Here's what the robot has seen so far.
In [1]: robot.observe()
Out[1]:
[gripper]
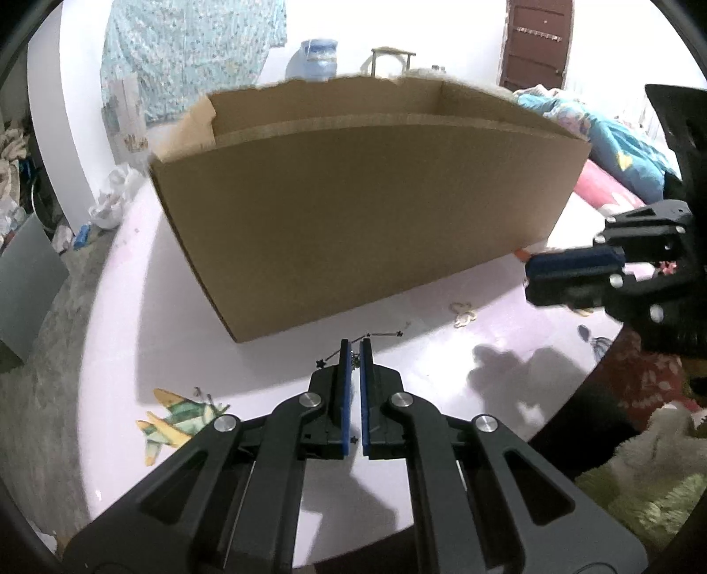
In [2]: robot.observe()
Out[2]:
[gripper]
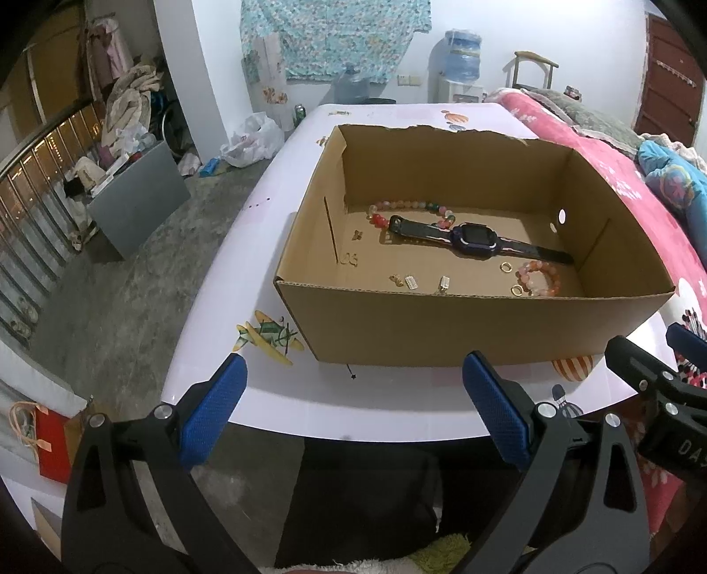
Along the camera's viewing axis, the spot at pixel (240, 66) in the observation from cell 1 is 130 centimeters out.
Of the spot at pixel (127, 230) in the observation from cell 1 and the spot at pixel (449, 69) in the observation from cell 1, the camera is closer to the spot at pixel (127, 230) in the observation from cell 1.
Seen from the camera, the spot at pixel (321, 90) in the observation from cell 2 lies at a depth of 165 centimeters.
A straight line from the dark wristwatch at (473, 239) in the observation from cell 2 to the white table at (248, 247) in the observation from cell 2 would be 26 centimeters long.
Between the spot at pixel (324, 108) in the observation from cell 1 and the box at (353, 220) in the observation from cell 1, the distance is 22 centimeters.
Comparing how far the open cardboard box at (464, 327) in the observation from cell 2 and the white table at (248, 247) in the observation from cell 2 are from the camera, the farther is the white table.
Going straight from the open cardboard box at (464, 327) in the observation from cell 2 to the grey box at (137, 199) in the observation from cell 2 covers 153 centimeters.
